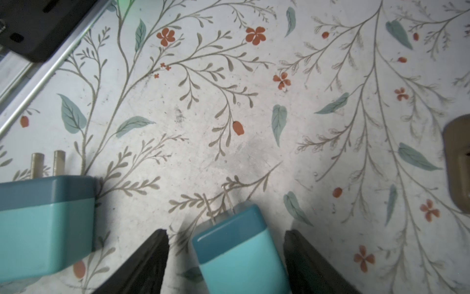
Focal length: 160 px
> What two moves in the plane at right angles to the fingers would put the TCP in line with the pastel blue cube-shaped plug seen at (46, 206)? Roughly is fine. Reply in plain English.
That's 0.09 metres to the left and 0.02 metres up.
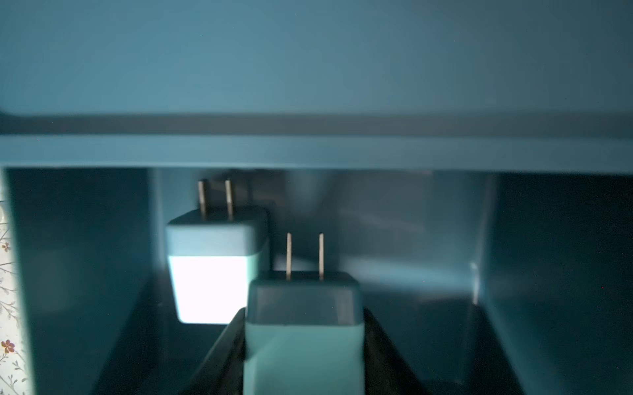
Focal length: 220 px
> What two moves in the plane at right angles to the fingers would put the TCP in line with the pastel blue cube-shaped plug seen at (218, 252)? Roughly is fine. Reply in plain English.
That's 0.04 metres to the left and 0.03 metres up.
